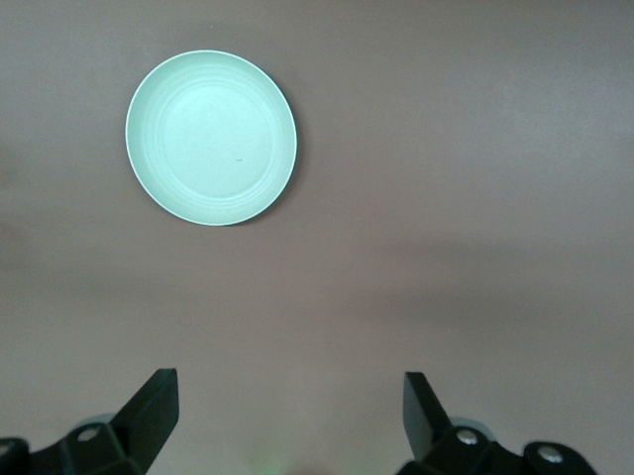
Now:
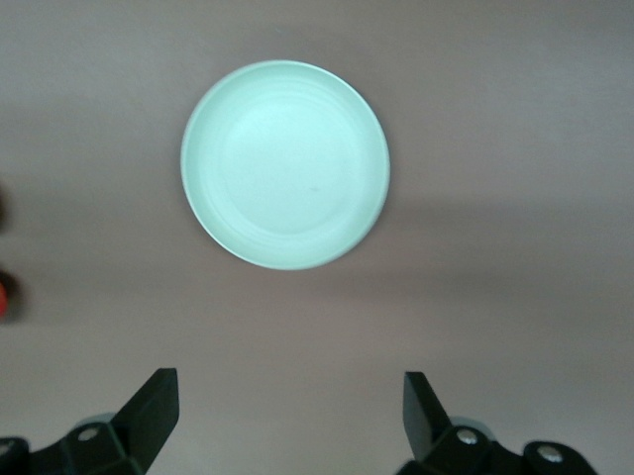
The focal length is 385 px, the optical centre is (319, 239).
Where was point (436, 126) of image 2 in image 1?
[341, 112]
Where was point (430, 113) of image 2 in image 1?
[336, 101]
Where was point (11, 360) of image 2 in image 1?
out of view
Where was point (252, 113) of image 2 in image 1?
[188, 93]
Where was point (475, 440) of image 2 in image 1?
on the gripper
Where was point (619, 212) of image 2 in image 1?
[493, 193]
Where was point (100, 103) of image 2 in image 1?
[59, 77]
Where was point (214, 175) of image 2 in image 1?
[154, 143]
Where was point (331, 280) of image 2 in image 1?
[253, 240]
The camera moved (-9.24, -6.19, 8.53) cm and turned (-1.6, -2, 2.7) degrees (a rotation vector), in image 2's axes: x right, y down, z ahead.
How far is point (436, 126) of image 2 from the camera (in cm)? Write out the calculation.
Same point in image 1: (341, 112)
Lens distortion: small
Without the rotation = (341, 112) rotated by (1.6, 2, -2.7) degrees = (348, 98)
Parallax in x = 348 - 436 = -88 px
Pixels from centre = 348 - 319 = 29 px
Depth = (focal length · move right - pixels from centre · move ahead) / parallax = (385 · (-9.24) - 29 · 8.53) / (-88) = (-3557.4 - 247.37) / (-88) = -3804.77 / (-88) = 43.2 cm
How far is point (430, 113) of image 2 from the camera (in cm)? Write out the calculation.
Same point in image 1: (336, 101)
Lens distortion: small
Without the rotation = (336, 101) rotated by (1.6, 2, -2.7) degrees = (343, 87)
Parallax in x = 343 - 430 = -87 px
Pixels from centre = 343 - 319 = 24 px
Depth = (focal length · move right - pixels from centre · move ahead) / parallax = (385 · (-9.24) - 24 · 8.53) / (-87) = (-3557.4 - 204.72) / (-87) = -3762.12 / (-87) = 43.2 cm
